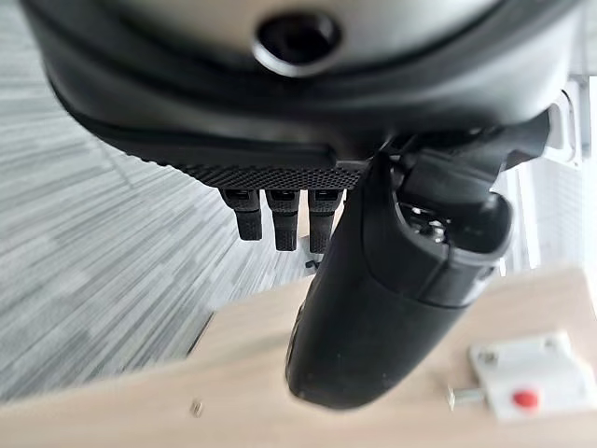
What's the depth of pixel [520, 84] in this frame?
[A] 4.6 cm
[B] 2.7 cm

[A] 4.6 cm

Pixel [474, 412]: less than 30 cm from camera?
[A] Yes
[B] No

[A] Yes

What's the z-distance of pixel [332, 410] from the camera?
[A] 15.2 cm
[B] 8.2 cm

[B] 8.2 cm

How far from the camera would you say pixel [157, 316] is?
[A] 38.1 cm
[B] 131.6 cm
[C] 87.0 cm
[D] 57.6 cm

[C] 87.0 cm

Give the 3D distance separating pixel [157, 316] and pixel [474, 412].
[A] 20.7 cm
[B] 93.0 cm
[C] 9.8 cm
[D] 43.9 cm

[B] 93.0 cm

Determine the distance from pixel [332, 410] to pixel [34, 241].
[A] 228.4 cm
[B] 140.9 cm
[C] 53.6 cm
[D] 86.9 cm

[D] 86.9 cm

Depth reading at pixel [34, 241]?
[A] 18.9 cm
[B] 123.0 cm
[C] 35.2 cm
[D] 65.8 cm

[D] 65.8 cm

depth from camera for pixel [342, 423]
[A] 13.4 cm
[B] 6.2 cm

[A] 13.4 cm

